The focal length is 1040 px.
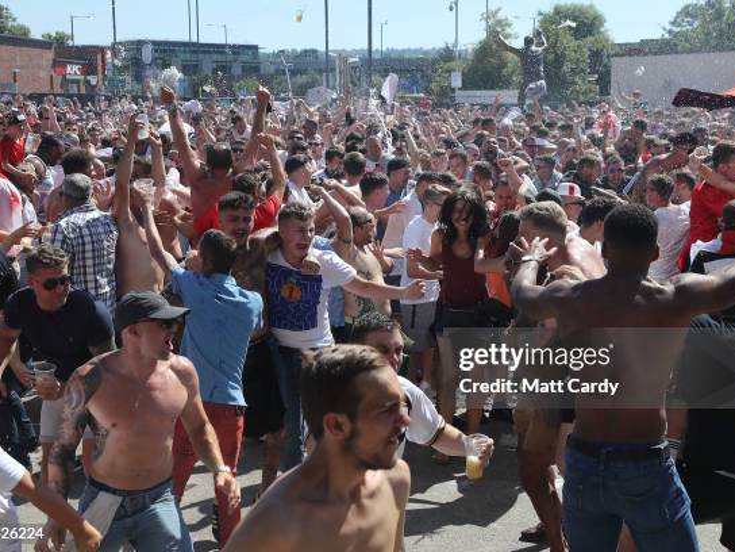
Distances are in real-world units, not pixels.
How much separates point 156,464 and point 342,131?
14292 mm

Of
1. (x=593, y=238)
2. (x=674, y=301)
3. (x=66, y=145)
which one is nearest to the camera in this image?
(x=674, y=301)

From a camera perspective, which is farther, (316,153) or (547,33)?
(547,33)

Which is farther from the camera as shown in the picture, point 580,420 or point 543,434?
point 543,434

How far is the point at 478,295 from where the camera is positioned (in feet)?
22.6

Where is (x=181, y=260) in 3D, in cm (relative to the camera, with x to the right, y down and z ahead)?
(-145, -12, 810)

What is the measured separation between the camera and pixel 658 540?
3713 mm

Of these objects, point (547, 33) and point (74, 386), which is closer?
point (74, 386)

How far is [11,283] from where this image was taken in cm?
666

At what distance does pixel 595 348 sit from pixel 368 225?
3.29m

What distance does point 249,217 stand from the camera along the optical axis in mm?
5977

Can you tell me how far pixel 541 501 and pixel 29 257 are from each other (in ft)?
9.56

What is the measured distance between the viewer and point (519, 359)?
229 inches

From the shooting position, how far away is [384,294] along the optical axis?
20.6 ft

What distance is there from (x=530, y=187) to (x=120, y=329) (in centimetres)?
510

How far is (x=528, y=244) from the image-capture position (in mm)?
5190

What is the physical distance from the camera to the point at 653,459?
3.71m

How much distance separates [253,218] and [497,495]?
2.30 meters

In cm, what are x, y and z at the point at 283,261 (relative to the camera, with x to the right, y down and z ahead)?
(-48, -8, 591)

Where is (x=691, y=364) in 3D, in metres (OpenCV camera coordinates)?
(1.41, 0.38, 4.51)

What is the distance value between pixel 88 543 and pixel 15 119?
8277 mm

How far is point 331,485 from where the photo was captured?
272cm

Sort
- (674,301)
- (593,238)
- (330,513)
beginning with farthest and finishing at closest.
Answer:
(593,238) > (674,301) > (330,513)
